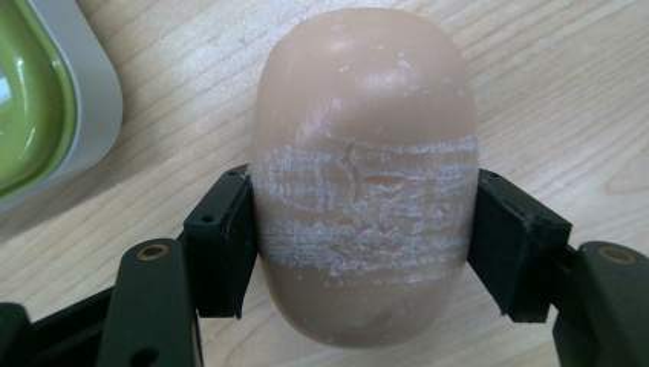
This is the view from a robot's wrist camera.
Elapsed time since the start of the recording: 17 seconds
Query: Along the viewing direction, how far away is the peach oval soap bar at (363,190)? Answer in a sentence.
Result: The peach oval soap bar at (363,190) lies at roughly 0.068 m from the camera.
Query: What's the depth to the spot at (233,217)? Answer in a sentence.
Result: The spot at (233,217) appears at a camera distance of 0.069 m.
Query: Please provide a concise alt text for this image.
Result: A black two-fingered gripper holds a worn, peach-coloured bar of soap above a light wood-grain surface.
Query: Which is nearer to the camera, would you say: the spot at (614,187) or the spot at (28,20)? Answer in a sentence.
Result: Comparing the spot at (614,187) with the spot at (28,20), the nearer to the camera is the spot at (28,20).
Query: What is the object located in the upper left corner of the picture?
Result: A green and white plastic item
Query: What's the front-to-back distance from the point at (31,100) to the spot at (124,135), relative to the camera? Answer in a sentence.
Result: Along the viewing axis, the spot at (124,135) lies beyond the point at (31,100) by 0.036 m.
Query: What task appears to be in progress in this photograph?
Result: The gripper appears to be grasping a bar of soap.
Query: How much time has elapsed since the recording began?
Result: 17 seconds have elapsed since the recording began.
